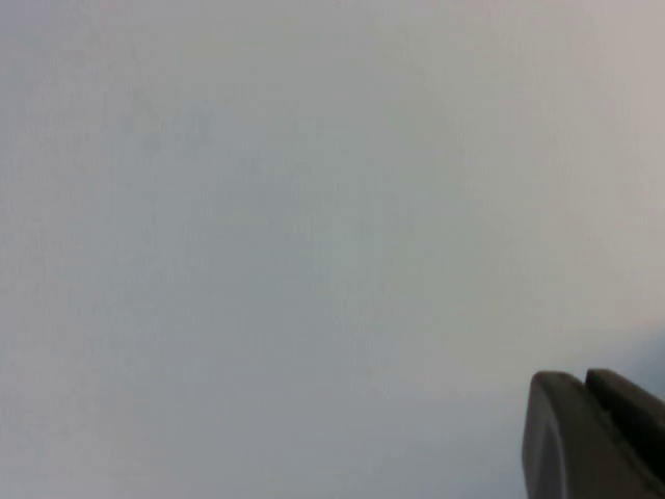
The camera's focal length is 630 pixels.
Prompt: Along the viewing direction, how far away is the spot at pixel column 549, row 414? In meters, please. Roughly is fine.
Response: 0.10 m

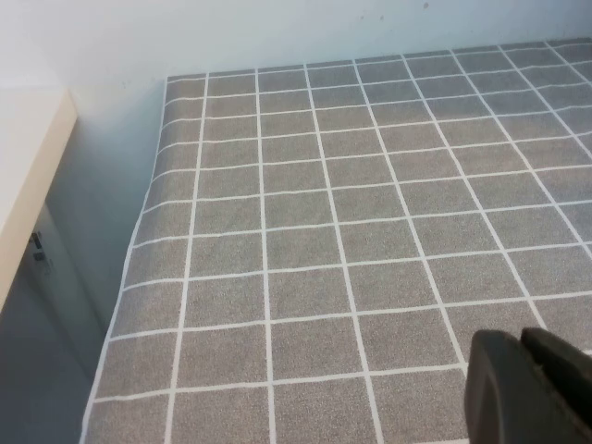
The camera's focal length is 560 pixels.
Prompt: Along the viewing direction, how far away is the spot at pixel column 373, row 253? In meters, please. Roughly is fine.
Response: 0.37 m

